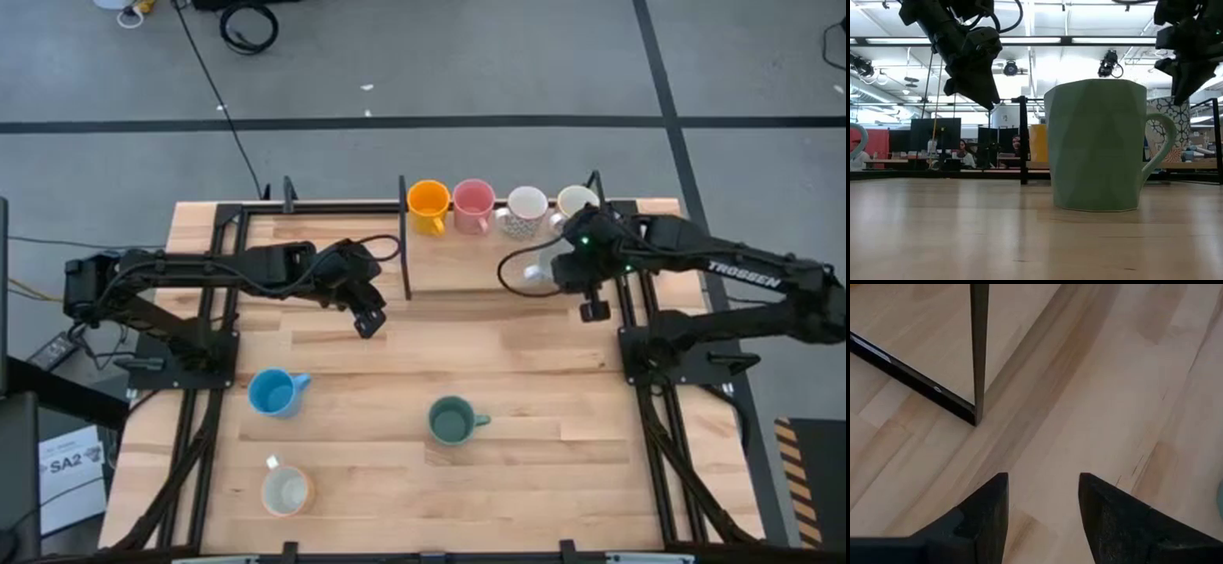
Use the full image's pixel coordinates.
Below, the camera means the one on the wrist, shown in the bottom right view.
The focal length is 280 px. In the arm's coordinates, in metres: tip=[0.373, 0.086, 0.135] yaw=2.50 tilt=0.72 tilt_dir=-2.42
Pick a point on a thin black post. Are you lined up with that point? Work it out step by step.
Thin black post: pixel (976, 347)
Where the gripper would land if lowered straight down: (1007, 518)
Error right in the picture ≈ -0.032 m
Error up in the picture ≈ 0.068 m
Picture right, in the arm's axes = (cos(yaw), sin(yaw)) = (cos(2.50), sin(2.50)) = (-0.801, 0.598)
Picture up, in the arm's axes = (-sin(yaw), cos(yaw)) = (-0.598, -0.801)
Move = error right × picture right + error up × picture up = -0.032 × (-0.801, 0.598) + 0.068 × (-0.598, -0.801) = (-0.015, -0.074) m
New position = tip + move = (0.373, 0.086) + (-0.015, -0.074) = (0.358, 0.012) m
Distance to move = √((-0.015)² + (-0.074)²) = 0.076 m
Lined up (within 0.02 m)? 0.076 ≥ 0.02, so no
